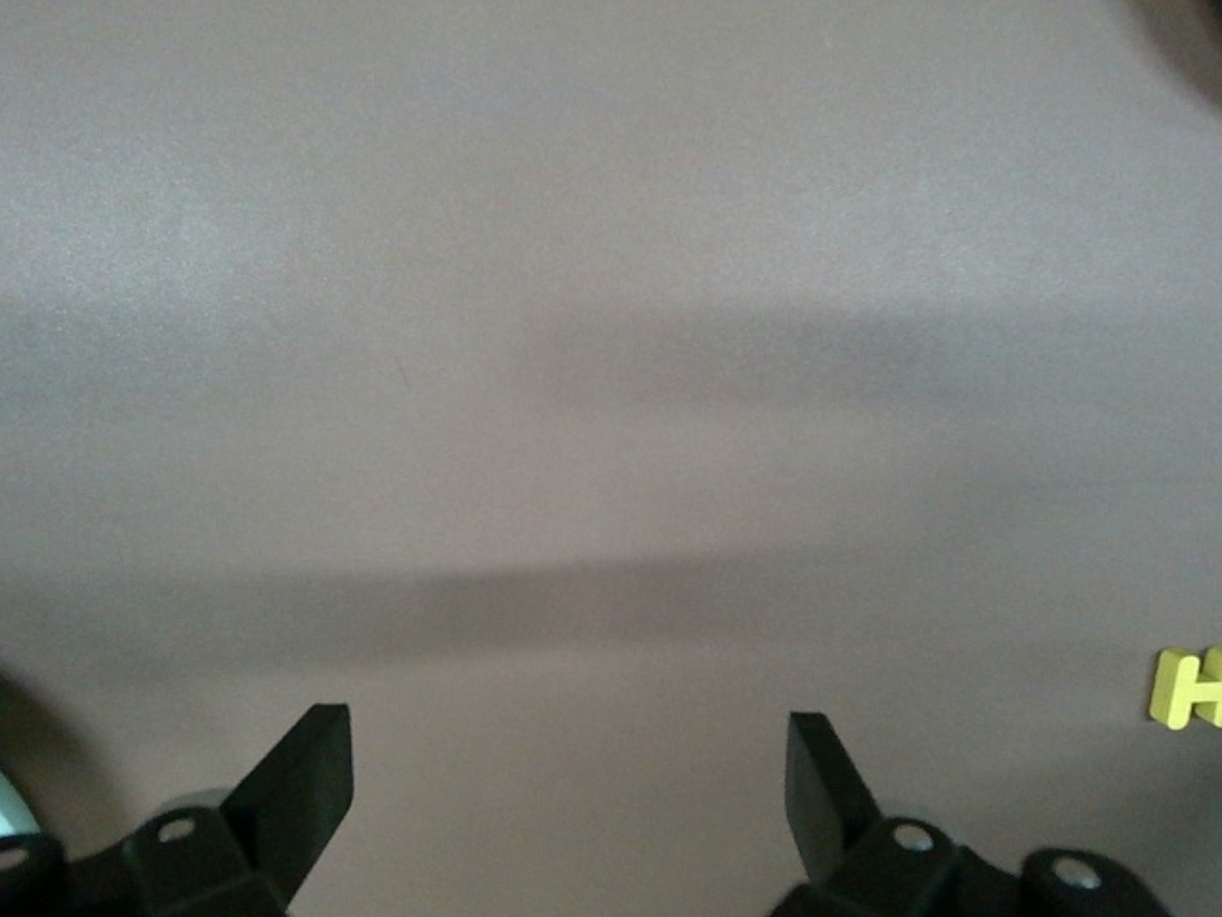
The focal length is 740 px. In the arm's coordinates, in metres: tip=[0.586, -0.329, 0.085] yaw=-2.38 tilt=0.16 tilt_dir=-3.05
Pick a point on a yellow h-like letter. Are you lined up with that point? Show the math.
Yellow h-like letter: pixel (1186, 686)
Going straight down, the gripper lands at: (553, 600)
Gap right in the picture ≈ 0.243 m
Gap up in the picture ≈ -0.049 m
Picture right, in the arm's axes = (cos(yaw), sin(yaw)) = (cos(-2.38), sin(-2.38)) = (-0.724, -0.690)
Picture up, in the arm's axes = (-sin(yaw), cos(yaw)) = (0.690, -0.724)
Move = gap right × picture right + gap up × picture up = 0.243 × (-0.724, -0.690) + (-0.049) × (0.690, -0.724) = (-0.210, -0.132) m
New position = tip + move = (0.586, -0.329) + (-0.210, -0.132) = (0.376, -0.461) m
Distance to move = √((-0.210)² + (-0.132)²) = 0.248 m
Lined up (within 0.02 m)? 0.248 ≥ 0.02, so no
